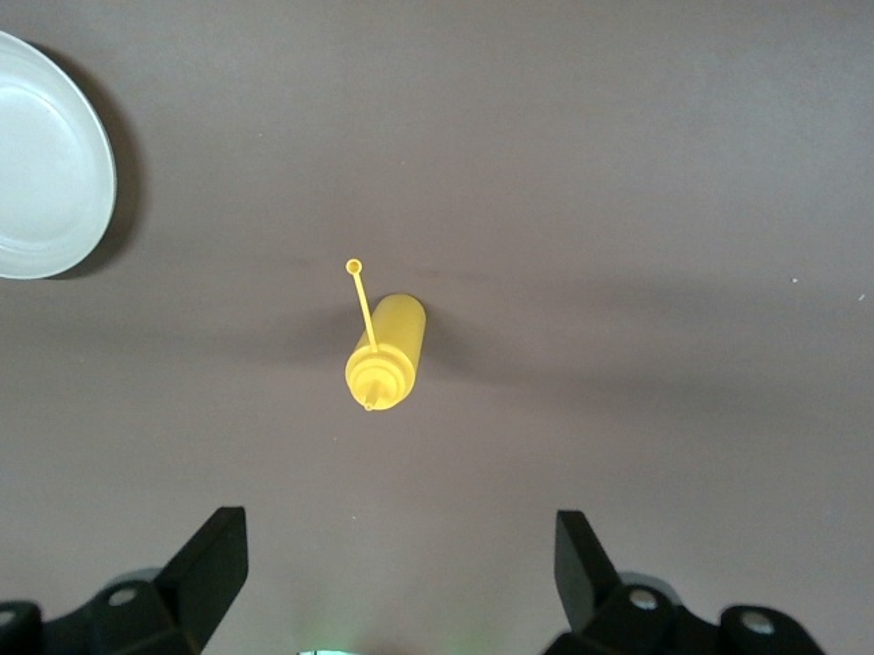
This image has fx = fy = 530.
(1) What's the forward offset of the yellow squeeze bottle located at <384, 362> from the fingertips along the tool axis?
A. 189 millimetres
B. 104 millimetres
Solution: A
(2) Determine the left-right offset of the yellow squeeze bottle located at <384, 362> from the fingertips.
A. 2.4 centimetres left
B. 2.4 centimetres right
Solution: A
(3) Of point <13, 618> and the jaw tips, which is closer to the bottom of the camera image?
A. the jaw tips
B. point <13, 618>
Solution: B
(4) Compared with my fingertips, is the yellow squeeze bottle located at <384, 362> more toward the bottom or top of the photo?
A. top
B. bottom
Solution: A
